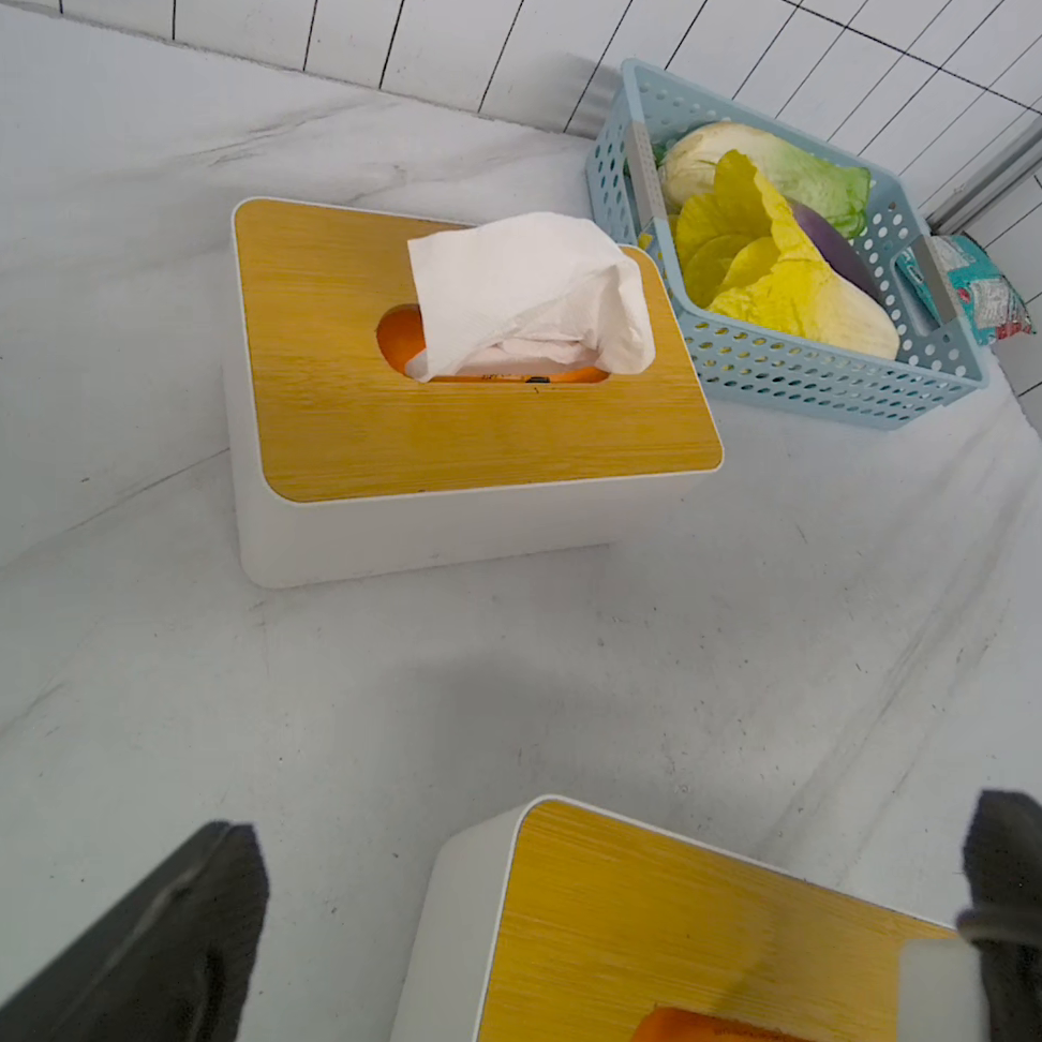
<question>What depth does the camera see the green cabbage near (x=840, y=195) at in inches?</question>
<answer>21.6</answer>
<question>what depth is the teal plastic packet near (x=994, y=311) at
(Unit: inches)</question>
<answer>29.0</answer>
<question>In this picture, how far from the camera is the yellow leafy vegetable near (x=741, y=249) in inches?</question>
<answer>17.7</answer>
